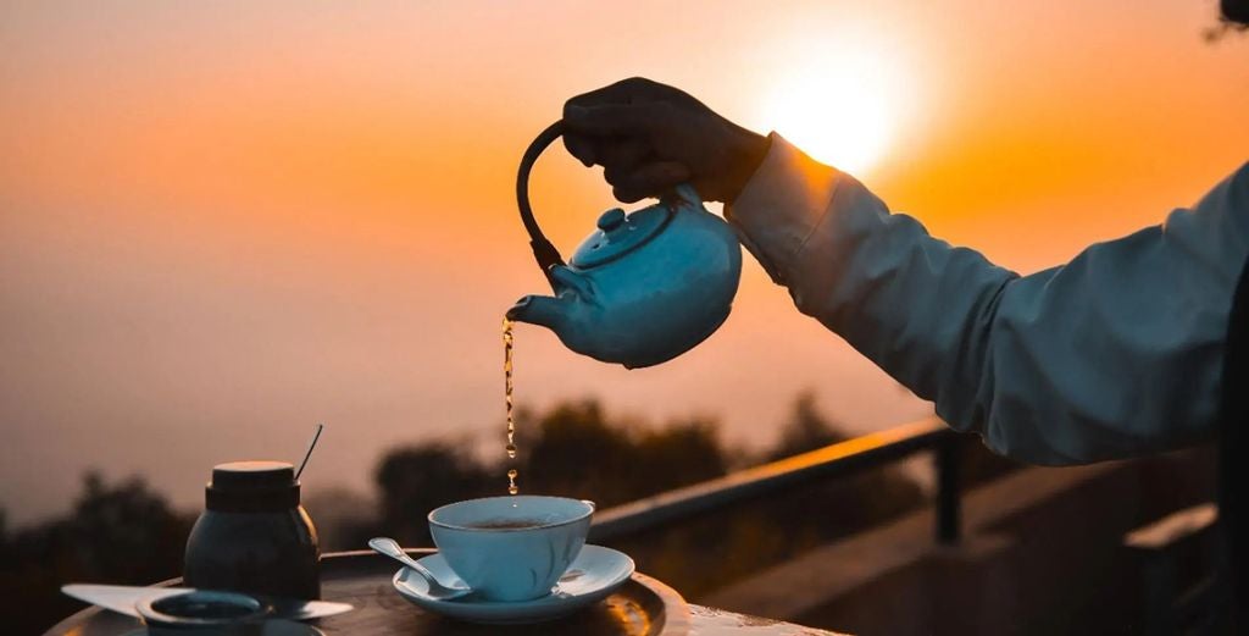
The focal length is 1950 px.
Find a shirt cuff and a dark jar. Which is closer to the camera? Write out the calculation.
Shirt cuff: at (782, 206), depth ≈ 138.2 cm
Dark jar: at (254, 534), depth ≈ 121.7 cm
Compare the depths: 121.7 < 138.2
Answer: dark jar
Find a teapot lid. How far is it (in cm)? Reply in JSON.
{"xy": [621, 233], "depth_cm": 125.2}
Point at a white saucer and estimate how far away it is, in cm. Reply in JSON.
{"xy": [555, 604], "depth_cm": 121.7}
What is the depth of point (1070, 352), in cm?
127.7
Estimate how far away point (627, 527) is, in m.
1.702
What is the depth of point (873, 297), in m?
1.381
